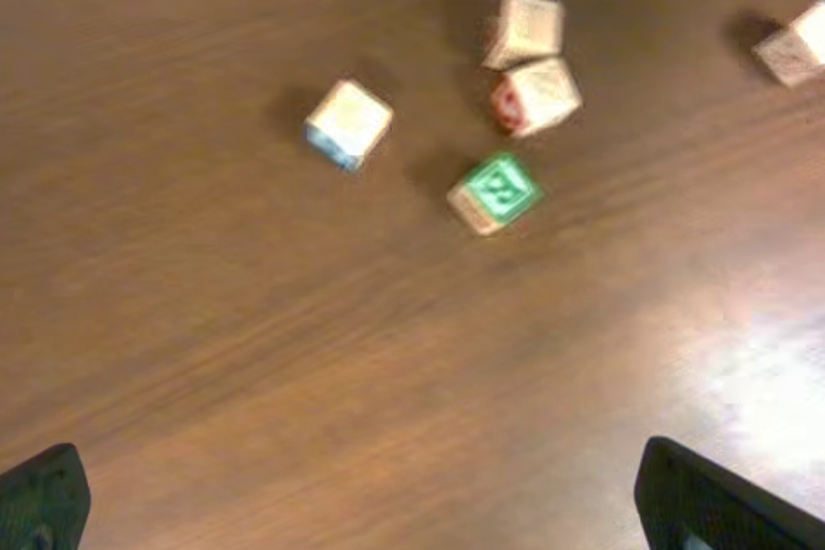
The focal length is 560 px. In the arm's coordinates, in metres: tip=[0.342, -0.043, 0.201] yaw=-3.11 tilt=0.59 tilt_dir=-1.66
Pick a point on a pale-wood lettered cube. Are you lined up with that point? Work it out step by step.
Pale-wood lettered cube: at (822, 38)
Spot straight below the gripper: (332, 385)
Gap right in the image: about 0.282 m
Gap up in the image: about 0.201 m
Image right, in the arm's axes = (cos(yaw), sin(yaw)) = (cos(-3.11), sin(-3.11)) = (-1.000, -0.032)
Image up, in the arm's axes = (-sin(yaw), cos(yaw)) = (0.032, -1.000)
Move = gap right * image right + gap up * image up = 0.282 * (-1.000, -0.032) + 0.201 * (0.032, -1.000) = (-0.276, -0.210) m
Target = tip + move = (0.342, -0.043) + (-0.276, -0.210) = (0.066, -0.253) m
Length of the move = sqrt((-0.276)^2 + (-0.210)^2) = 0.347 m
Lined up (within 0.02 m)? 0.347 >= 0.02, so no
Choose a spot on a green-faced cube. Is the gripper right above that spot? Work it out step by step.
Green-faced cube: at (496, 193)
Spot straight below the gripper: (332, 385)
Gap right in the image: about 0.084 m
Gap up in the image: about 0.101 m
Image right, in the arm's axes = (cos(yaw), sin(yaw)) = (cos(-3.11), sin(-3.11)) = (-1.000, -0.032)
Image up, in the arm's axes = (-sin(yaw), cos(yaw)) = (0.032, -1.000)
Move = gap right * image right + gap up * image up = 0.084 * (-1.000, -0.032) + 0.101 * (0.032, -1.000) = (-0.081, -0.104) m
Target = tip + move = (0.342, -0.043) + (-0.081, -0.104) = (0.261, -0.147) m
Length of the move = sqrt((-0.081)^2 + (-0.104)^2) = 0.132 m
Lined up (within 0.02 m)? 0.132 >= 0.02, so no
